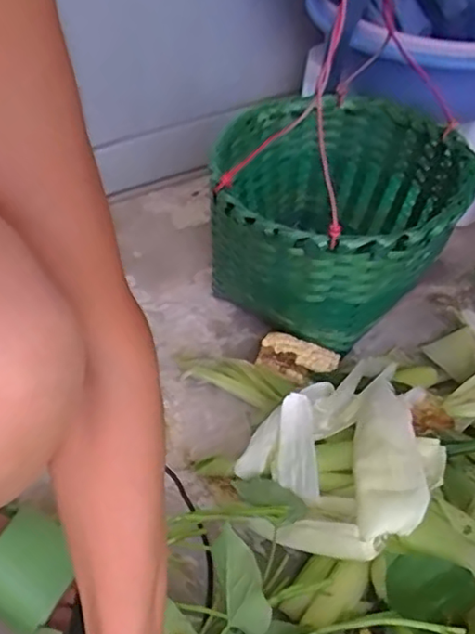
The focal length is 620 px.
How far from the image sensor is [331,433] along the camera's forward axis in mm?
636

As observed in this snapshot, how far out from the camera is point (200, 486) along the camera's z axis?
64.5cm

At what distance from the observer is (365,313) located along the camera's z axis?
723mm

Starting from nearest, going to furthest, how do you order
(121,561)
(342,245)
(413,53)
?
(121,561) < (342,245) < (413,53)

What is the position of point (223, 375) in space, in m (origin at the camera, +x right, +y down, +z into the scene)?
(-0.019, 0.071, 0.725)

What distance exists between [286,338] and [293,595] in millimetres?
304

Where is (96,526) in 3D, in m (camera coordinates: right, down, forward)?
(-0.076, 0.115, 0.321)

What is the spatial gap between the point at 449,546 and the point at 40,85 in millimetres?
507

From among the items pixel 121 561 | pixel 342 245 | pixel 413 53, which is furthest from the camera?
pixel 413 53

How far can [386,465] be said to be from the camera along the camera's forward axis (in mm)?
574

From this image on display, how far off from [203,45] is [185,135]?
123mm

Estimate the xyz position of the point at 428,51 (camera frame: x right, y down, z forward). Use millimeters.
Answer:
(195, -274, 738)

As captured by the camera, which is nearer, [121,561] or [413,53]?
[121,561]

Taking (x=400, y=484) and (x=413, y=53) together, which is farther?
(x=413, y=53)

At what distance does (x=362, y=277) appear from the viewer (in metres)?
0.670

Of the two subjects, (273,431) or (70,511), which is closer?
(70,511)

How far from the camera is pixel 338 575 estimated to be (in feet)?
1.785

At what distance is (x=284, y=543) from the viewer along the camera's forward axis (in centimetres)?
57.7

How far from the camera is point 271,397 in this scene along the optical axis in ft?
2.258

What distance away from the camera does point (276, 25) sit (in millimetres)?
872

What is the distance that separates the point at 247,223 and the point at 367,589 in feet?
1.214

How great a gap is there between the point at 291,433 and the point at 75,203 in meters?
0.427

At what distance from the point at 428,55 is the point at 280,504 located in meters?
0.499
